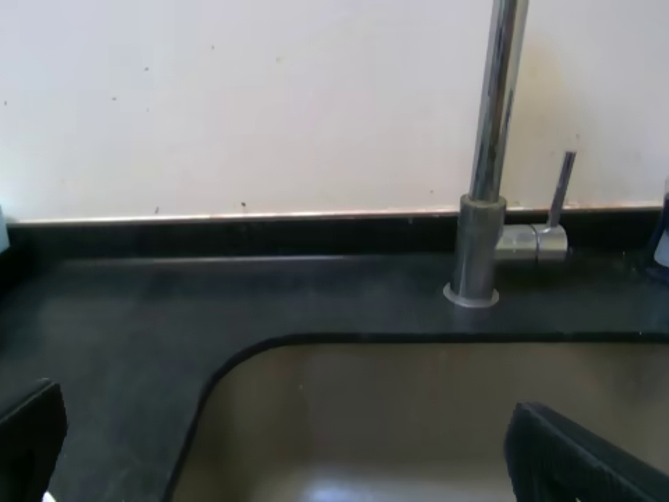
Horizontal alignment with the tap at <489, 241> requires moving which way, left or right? Right
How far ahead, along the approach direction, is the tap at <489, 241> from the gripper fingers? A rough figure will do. 26 cm
